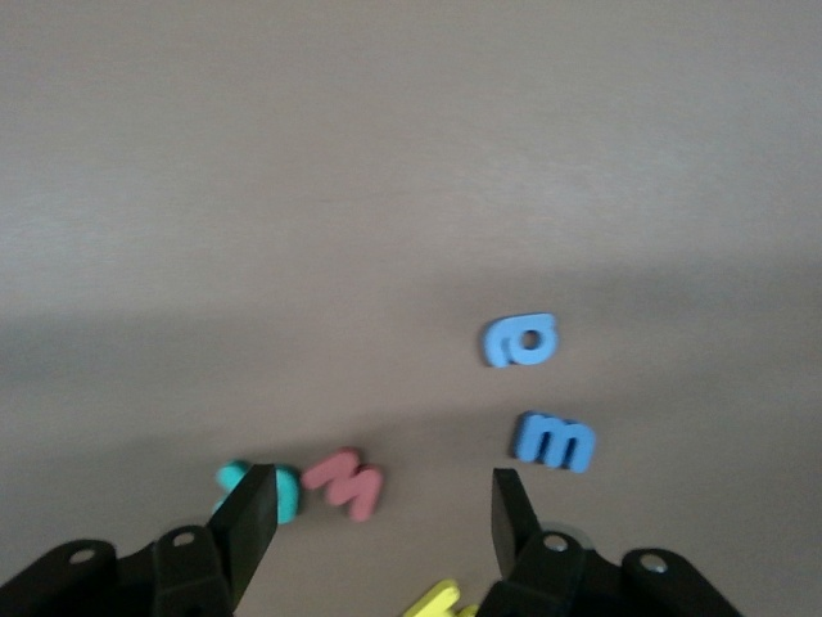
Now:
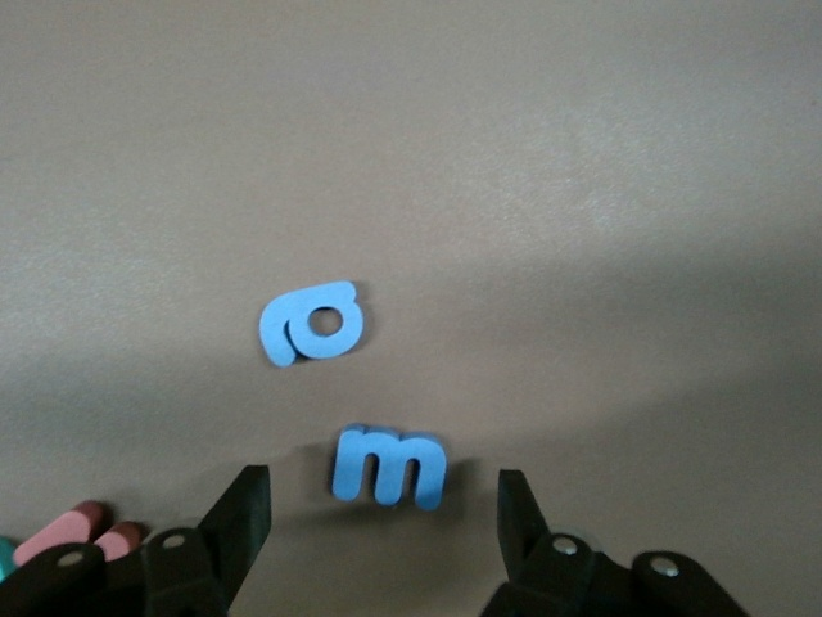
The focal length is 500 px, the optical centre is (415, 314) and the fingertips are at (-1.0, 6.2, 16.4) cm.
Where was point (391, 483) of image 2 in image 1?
[556, 452]
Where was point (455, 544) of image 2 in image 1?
[593, 496]
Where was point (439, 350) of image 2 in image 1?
[602, 366]
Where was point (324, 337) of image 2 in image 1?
[528, 350]
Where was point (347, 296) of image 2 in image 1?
[548, 324]
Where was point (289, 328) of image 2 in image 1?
[506, 342]
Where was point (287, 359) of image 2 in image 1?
[501, 362]
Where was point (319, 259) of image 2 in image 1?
[530, 296]
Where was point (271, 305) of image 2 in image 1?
[496, 325]
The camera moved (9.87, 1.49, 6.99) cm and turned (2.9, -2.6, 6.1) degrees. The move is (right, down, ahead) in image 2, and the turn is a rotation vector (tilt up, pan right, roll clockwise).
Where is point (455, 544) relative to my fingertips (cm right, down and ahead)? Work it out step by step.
In image 1: (593, 496)
Lens distortion: small
With the camera's turn undone = (593, 496) rotated by (-2.9, 2.6, -6.1) degrees = (643, 507)
Parallax in x = 643 - 455 = 188 px
Pixels from centre = 643 - 415 = 228 px
Depth = (focal length · move right - pixels from centre · move ahead) / parallax = (500 · 9.87 - 228 · 6.99) / 188 = (4935 - 1593.72) / 188 = 3341.28 / 188 = 17.8 cm
Right of the camera = (x - centre x) · depth / focal length = (455 - 415) · 17.8 / 500 = 1.4 cm
Down from the camera = (y - centre y) · depth / focal length = (544 - 314) · 17.8 / 500 = 8.2 cm
Offset = (right, down, depth) - fingertips = (1.4, 8.2, 17.8) - (-1.0, 6.2, 16.4) = (2.4, 2.0, 1.4) cm
Is that point where the fingertips would close? no
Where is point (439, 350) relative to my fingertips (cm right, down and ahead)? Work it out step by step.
In image 1: (602, 366)
Lens distortion: small
With the camera's turn undone = (602, 366) rotated by (-2.9, 2.6, -6.1) degrees = (635, 371)
Parallax in x = 635 - 439 = 196 px
Pixels from centre = 635 - 415 = 220 px
Depth = (focal length · move right - pixels from centre · move ahead) / parallax = (500 · 9.87 - 220 · 6.99) / 196 = (4935 - 1537.8) / 196 = 3397.2 / 196 = 17.3 cm
Right of the camera = (x - centre x) · depth / focal length = (439 - 415) · 17.3 / 500 = 0.8 cm
Down from the camera = (y - centre y) · depth / focal length = (350 - 314) · 17.3 / 500 = 1.2 cm
Offset = (right, down, depth) - fingertips = (0.8, 1.2, 17.3) - (-1.0, 6.2, 16.4) = (1.8, -5.0, 0.9) cm
Is that point where the fingertips would close? no
